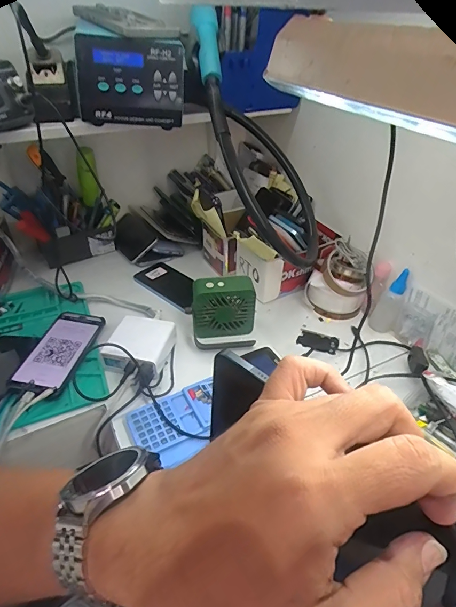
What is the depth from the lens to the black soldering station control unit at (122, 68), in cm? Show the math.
Opposite edges: (76, 74), (183, 74)
Actual size parallel to the image plane ~ 16.3 cm
Size in the image = 183 - 76 = 107 px
Focal length ~ 380 px
Distance from the camera = focal length * actual size / size in the image = 380 * 16.3 / 107 = 57.9 cm
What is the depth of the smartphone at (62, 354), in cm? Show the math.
Opposite edges: (9, 387), (104, 318)
Actual size parallel to the image plane ~ 17.6 cm
Size in the image = sqrt((104 - 9)**2 + (387 - 318)**2) = 117 px
Distance from the camera = focal length * actual size / size in the image = 380 * 17.6 / 117 = 57.2 cm
